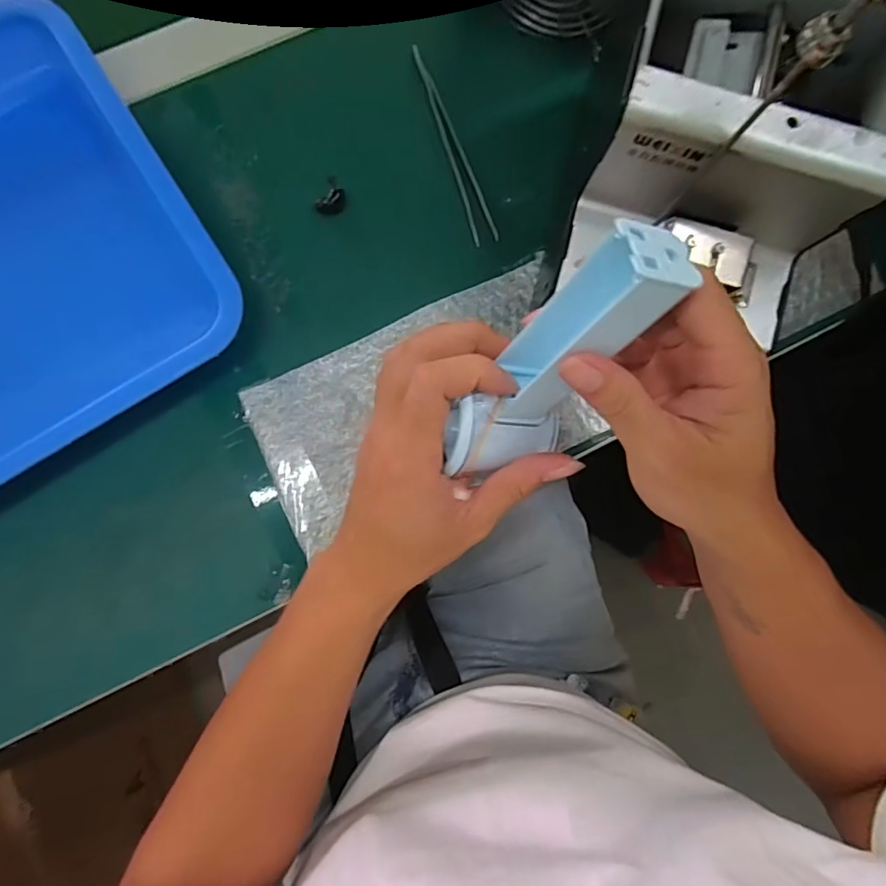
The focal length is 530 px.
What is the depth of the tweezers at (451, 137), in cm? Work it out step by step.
Opposite edges: (414, 44), (480, 247)
Real size across the line of sight: about 14.4 cm
Size in the image = sqrt((480 - 414)^2 + (247 - 44)^2) = 213 px
Distance = focal length * real size / size in the image = 530 * 14.4 / 213 = 35.8 cm
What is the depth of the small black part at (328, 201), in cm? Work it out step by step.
Opposite edges: (315, 203), (346, 202)
Real size across the line of sight: about 2.1 cm
Size in the image = sqrt((346 - 315)^2 + (203 - 202)^2) = 31 px
Distance = focal length * real size / size in the image = 530 * 2.1 / 31 = 35.9 cm
